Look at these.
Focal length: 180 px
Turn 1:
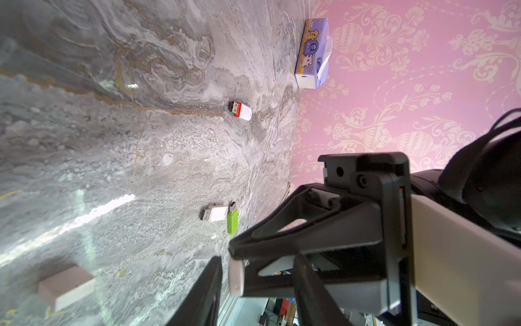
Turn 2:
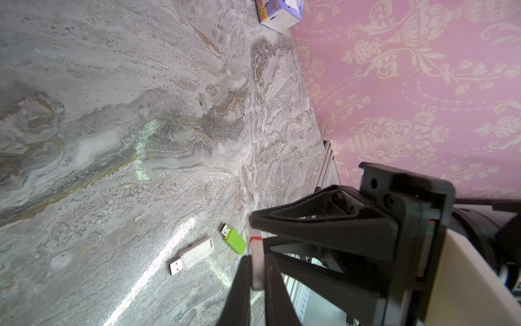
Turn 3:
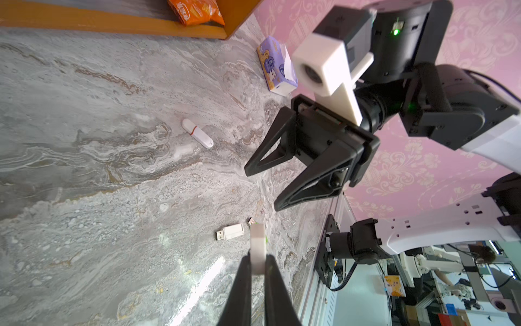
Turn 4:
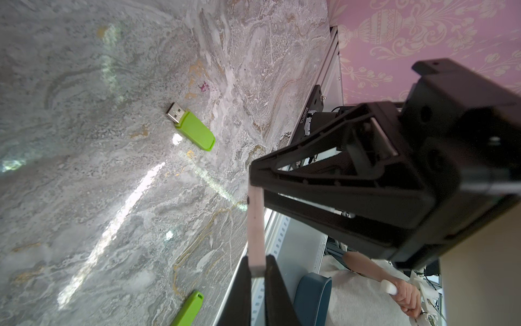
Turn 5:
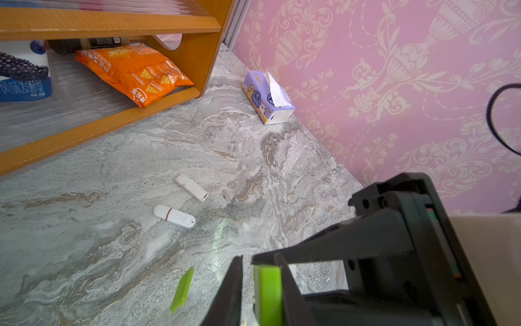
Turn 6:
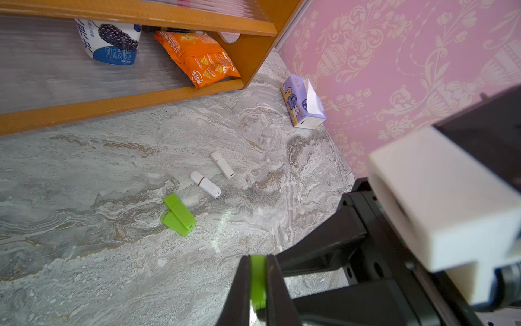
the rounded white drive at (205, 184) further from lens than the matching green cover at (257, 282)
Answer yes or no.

yes

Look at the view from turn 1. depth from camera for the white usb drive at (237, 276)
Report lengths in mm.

roughly 92 mm

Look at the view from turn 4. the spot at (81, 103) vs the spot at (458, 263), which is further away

the spot at (81, 103)

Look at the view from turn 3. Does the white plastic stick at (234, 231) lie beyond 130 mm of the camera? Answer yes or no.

yes

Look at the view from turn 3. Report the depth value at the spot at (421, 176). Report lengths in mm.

roughly 633 mm

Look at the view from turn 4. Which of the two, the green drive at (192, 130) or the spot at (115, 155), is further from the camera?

the green drive at (192, 130)

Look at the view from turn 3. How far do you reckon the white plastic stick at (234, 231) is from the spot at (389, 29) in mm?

roughly 298 mm

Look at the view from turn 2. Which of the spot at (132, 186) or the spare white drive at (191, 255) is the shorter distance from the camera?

the spot at (132, 186)

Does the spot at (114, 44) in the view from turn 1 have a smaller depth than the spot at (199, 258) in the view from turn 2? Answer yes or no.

yes

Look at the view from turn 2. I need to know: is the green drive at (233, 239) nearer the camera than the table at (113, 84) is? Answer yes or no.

no

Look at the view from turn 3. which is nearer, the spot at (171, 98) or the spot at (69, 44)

the spot at (69, 44)

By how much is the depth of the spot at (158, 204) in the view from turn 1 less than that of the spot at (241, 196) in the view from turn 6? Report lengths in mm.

193 mm

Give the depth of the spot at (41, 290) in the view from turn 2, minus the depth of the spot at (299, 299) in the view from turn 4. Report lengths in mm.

-366 mm

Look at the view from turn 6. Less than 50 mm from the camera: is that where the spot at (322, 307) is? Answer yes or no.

no

